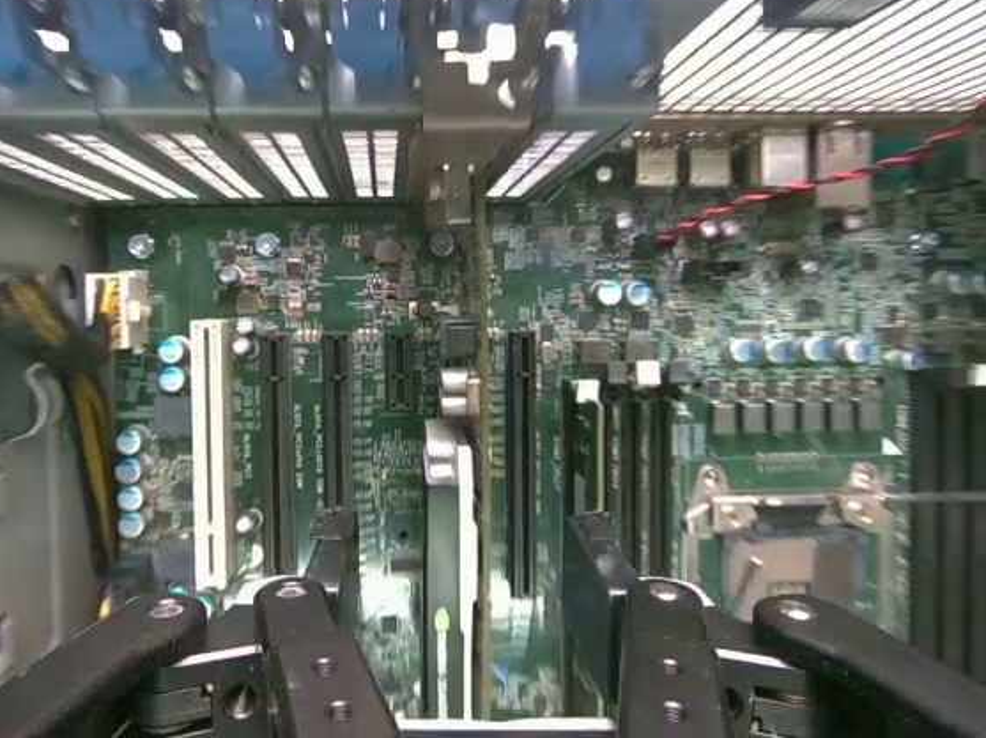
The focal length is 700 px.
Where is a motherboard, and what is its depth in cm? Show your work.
Pixel: (703, 383)
Edges: (118, 452), (910, 419)
Size in the image = sqrt((910 - 118)^2 + (452 - 419)^2) = 793 px
Actual size: about 27.2 cm
Depth = focal length * actual size / size in the image = 700 * 27.2 / 793 = 24.0 cm
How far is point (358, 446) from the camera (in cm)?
23.5
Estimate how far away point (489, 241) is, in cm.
23.7
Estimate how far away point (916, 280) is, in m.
0.24
